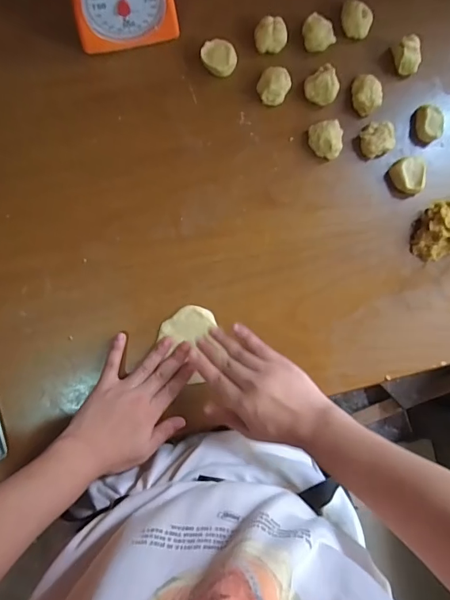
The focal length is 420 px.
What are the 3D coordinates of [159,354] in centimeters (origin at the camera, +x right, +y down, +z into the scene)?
(-8.0, 6.7, 51.0)

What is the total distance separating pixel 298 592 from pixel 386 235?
440 millimetres

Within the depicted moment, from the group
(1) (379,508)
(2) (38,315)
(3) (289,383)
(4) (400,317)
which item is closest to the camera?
(1) (379,508)

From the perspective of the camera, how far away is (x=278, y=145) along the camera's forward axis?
55.1 centimetres

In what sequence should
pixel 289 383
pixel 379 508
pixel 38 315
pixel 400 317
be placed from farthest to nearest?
pixel 400 317 > pixel 38 315 > pixel 289 383 > pixel 379 508

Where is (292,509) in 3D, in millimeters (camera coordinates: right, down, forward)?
(58, 178, 357)

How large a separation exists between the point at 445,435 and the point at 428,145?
101.2 cm

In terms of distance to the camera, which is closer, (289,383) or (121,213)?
(289,383)

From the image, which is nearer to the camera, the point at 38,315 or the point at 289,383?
the point at 289,383

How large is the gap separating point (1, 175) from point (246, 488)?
0.46 m

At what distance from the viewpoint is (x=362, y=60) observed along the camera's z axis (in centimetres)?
56.6

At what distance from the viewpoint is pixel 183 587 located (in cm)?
25.6

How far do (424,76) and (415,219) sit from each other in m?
0.20

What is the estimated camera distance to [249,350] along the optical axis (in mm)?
469

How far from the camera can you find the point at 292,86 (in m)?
0.55

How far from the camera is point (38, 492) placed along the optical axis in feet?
1.17

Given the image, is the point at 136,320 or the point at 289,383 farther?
the point at 136,320

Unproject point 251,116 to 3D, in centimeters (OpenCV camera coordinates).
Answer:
(3.5, -24.0, 54.8)

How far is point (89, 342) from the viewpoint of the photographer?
0.52 m

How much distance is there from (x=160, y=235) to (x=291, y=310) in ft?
0.64

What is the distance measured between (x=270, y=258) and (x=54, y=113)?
1.069 ft

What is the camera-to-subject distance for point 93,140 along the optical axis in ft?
1.72

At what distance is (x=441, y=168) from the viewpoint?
58.0 centimetres
